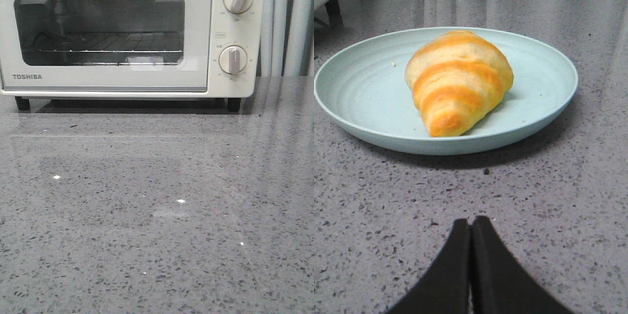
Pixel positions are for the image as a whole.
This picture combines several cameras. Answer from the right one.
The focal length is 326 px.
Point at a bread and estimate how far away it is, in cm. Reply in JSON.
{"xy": [459, 79], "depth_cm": 22.7}
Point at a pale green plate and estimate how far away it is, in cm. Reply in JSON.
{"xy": [359, 93], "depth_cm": 27.8}
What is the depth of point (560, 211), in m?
0.180
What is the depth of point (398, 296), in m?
0.142
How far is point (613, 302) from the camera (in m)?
0.140
